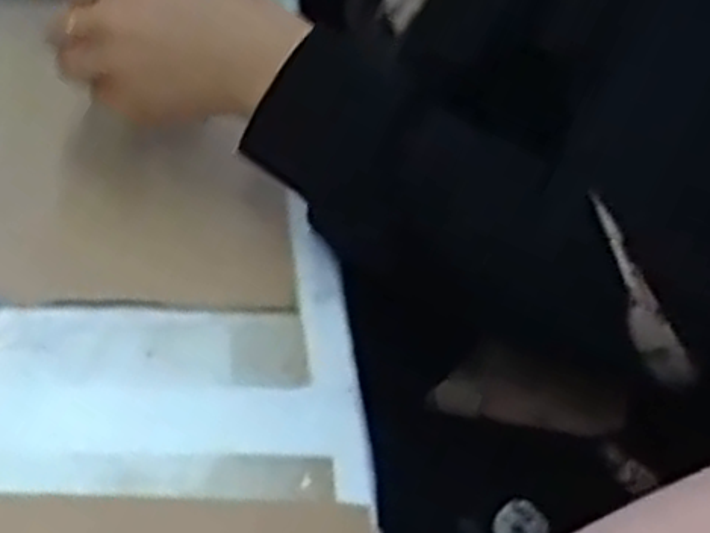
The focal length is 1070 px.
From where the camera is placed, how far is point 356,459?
0.456m

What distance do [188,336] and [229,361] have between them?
0.025m

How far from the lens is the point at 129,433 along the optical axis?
44.8cm

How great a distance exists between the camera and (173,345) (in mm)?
491

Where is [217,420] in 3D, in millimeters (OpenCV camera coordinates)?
(-60, 65, 461)

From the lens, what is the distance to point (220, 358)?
48.7 cm

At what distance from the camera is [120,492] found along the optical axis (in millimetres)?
427

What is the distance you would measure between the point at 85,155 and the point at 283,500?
23.5cm

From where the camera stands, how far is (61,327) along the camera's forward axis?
0.488m

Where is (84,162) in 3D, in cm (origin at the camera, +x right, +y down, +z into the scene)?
(-14.9, -5.7, 57.2)

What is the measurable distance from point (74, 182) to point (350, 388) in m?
0.202

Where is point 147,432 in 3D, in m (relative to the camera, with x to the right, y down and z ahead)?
(-0.088, 0.069, 0.450)

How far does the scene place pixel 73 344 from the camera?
481 mm

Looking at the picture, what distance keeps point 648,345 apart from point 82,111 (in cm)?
30.9

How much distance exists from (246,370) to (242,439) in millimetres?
38

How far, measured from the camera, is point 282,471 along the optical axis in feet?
1.474

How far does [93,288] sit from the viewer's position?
59.1 cm

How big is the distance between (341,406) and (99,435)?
4.15 inches
